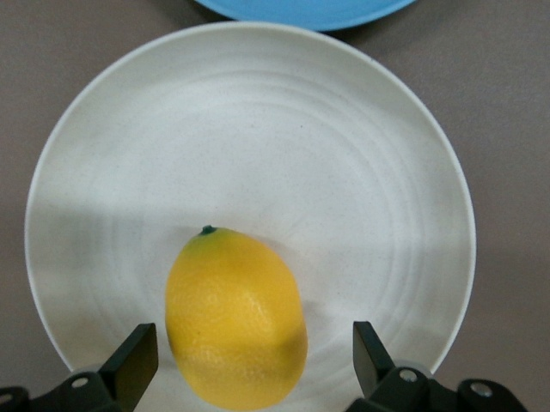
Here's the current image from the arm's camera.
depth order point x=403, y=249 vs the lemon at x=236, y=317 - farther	point x=403, y=249
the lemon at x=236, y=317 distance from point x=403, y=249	10 centimetres
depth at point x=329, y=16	16 centimetres
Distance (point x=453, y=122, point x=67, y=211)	21 centimetres
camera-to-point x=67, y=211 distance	17 centimetres
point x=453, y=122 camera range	18 centimetres
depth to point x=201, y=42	15 centimetres
